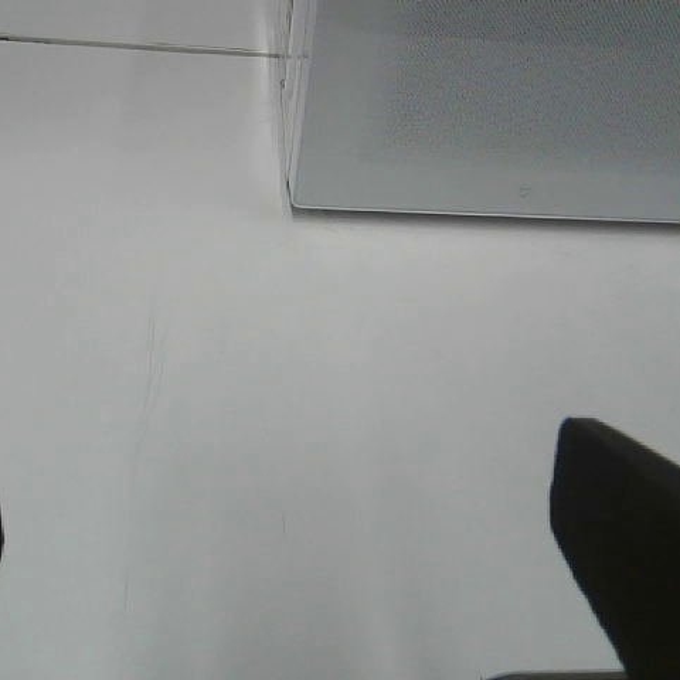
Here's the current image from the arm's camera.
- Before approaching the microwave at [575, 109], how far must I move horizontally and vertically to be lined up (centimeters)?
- 20.9 centimetres to the right, 2.9 centimetres up.
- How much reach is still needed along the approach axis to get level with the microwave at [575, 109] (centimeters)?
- 39.7 centimetres.
